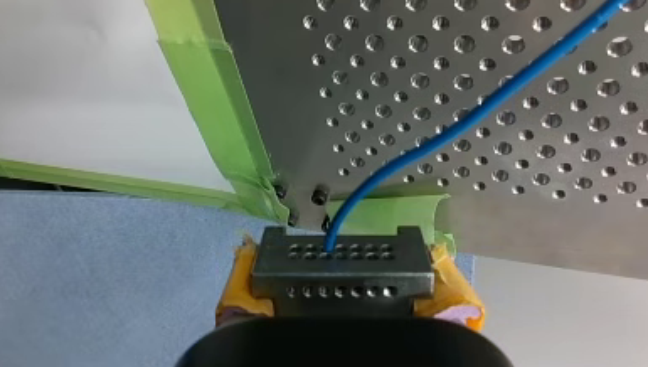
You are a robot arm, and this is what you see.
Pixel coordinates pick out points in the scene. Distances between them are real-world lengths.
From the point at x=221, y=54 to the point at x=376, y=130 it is 0.093 m.
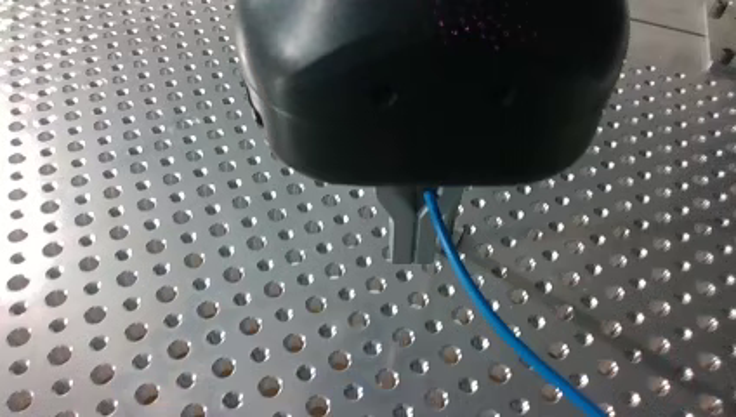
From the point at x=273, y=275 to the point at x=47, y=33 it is 0.260 m.
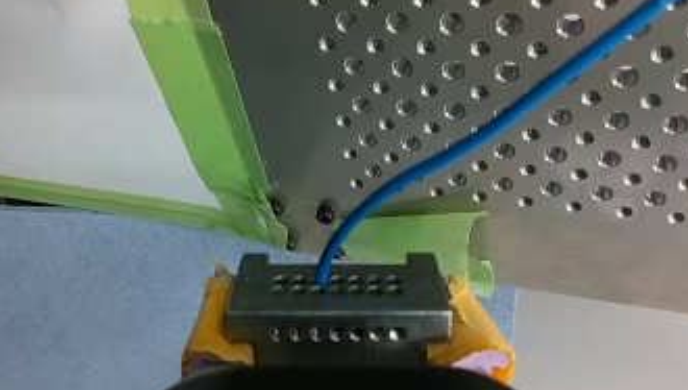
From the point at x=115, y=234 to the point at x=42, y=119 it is 0.103 m.
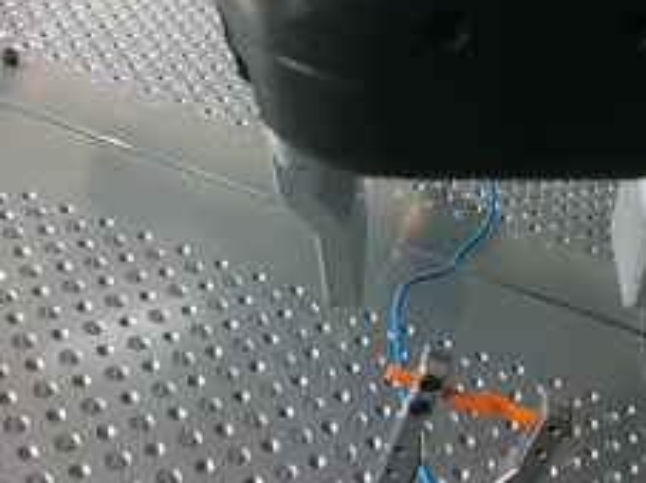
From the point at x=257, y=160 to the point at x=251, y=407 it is 0.196 m.
